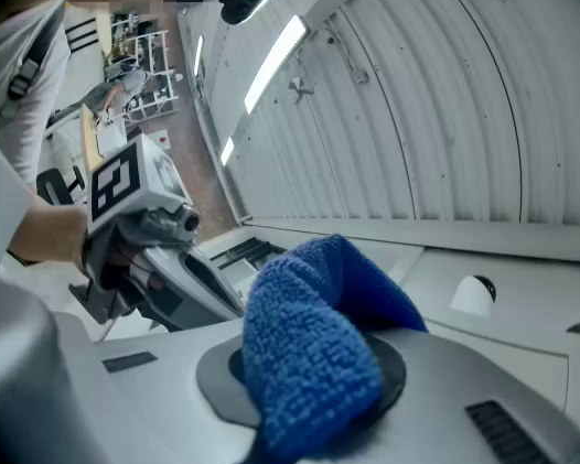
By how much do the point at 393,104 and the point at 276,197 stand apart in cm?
233.3

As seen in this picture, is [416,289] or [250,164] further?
[250,164]

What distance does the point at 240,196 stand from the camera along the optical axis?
4.649 meters

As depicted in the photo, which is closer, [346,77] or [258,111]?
[346,77]

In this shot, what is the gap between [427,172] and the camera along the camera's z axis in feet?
2.801

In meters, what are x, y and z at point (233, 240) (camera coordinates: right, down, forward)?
(-1.465, 0.234, 4.230)

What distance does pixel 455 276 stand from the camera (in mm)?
615

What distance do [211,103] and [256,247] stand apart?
410.8 centimetres

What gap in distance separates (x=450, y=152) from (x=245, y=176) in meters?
3.884

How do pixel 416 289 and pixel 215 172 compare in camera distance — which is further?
pixel 215 172

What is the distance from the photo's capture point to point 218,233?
15.051 ft

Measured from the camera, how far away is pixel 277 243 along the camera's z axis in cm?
310.9

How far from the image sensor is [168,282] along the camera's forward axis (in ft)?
0.325

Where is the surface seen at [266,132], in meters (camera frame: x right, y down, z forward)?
(-0.387, -1.514, 2.312)

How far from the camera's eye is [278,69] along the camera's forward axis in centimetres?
107.5

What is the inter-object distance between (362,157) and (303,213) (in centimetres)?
130.2

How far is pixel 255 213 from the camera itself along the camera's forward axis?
4.385 meters

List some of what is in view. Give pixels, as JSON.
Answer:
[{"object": "cloth", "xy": [311, 355]}]
